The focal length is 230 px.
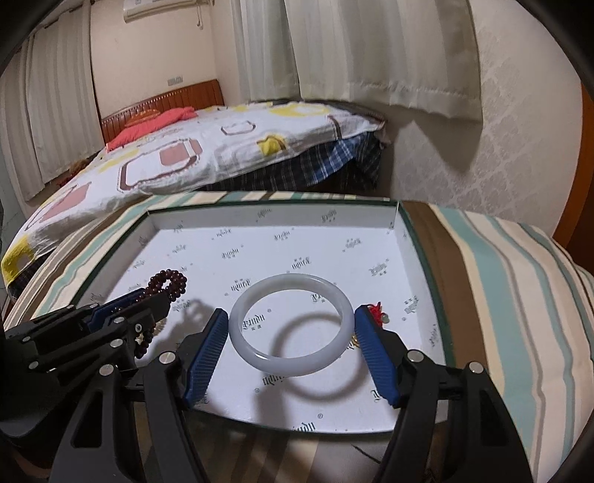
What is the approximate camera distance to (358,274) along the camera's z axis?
0.196 meters

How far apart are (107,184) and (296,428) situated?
2.335 ft

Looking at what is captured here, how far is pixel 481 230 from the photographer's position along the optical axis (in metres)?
0.248

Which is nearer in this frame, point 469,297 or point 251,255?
point 469,297

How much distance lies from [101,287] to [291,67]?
4.121 feet

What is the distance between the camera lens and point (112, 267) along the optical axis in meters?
0.217

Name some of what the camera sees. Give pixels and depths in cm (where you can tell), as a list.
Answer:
- tray (334,230): 24.6 cm
- striped cushion (501,279)
- white jade bangle (291,327)
- wallpapered wall (520,130)

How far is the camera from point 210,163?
552 millimetres

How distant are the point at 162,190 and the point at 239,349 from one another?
0.530 m

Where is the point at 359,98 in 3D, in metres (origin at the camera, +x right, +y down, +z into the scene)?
(0.245, -0.549, 0.634)

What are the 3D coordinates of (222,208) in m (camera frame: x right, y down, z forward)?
(-0.080, -0.055, 0.260)

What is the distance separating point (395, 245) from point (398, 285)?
0.055 metres

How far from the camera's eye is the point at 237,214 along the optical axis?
0.858 feet

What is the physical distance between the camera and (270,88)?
1.001m

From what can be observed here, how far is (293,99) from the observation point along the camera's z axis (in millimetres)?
1027

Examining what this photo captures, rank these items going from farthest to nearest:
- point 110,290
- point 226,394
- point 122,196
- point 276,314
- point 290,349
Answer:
point 122,196 → point 110,290 → point 276,314 → point 290,349 → point 226,394

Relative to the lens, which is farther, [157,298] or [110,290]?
[110,290]

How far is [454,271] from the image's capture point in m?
0.180
